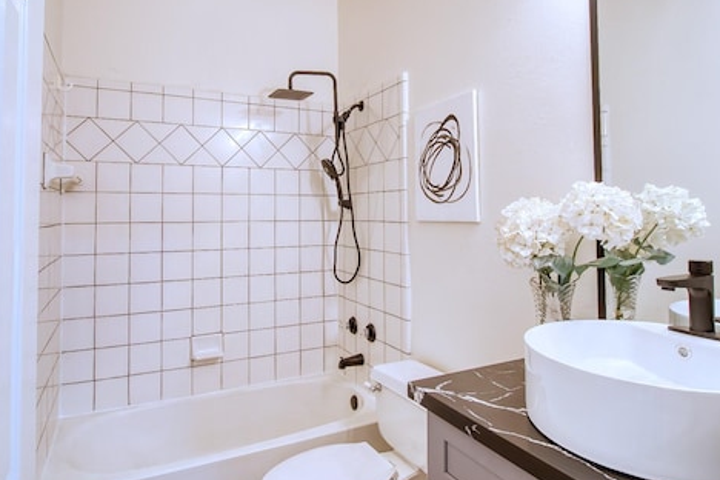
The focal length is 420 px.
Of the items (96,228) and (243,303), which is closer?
(96,228)

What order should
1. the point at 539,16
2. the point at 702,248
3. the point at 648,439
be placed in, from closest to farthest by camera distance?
the point at 648,439, the point at 702,248, the point at 539,16

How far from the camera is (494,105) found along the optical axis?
1.46 metres

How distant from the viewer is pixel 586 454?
2.29ft

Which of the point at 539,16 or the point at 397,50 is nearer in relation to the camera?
the point at 539,16

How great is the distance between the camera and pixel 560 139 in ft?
4.12

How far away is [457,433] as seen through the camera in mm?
888

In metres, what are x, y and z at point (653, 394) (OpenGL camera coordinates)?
(0.40, -0.21, -0.62)

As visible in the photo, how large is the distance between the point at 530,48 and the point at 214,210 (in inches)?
64.8

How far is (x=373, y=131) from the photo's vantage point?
84.8 inches

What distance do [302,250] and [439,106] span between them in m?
1.17

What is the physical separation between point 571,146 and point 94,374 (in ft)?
7.24

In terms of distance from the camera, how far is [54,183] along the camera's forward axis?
5.39ft

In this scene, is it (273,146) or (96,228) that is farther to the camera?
(273,146)

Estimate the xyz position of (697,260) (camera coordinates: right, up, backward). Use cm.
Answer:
(72, -4, -95)

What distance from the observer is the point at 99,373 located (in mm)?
1977

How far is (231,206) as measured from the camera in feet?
7.34

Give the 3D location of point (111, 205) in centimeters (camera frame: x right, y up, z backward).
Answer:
(-121, 17, -196)

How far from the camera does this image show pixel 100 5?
6.16 ft

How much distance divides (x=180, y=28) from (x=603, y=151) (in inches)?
80.0

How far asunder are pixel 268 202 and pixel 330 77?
84 cm

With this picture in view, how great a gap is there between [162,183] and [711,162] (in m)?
2.10

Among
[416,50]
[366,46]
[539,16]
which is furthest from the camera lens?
[366,46]
